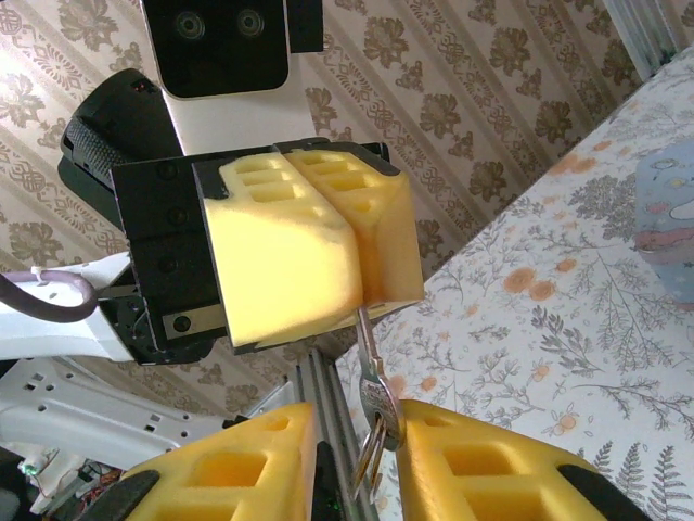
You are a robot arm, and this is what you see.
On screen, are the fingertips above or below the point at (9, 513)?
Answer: Above.
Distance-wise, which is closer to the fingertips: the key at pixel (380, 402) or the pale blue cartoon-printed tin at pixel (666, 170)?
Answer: The key.
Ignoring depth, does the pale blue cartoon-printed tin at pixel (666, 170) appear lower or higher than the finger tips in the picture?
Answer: Higher.
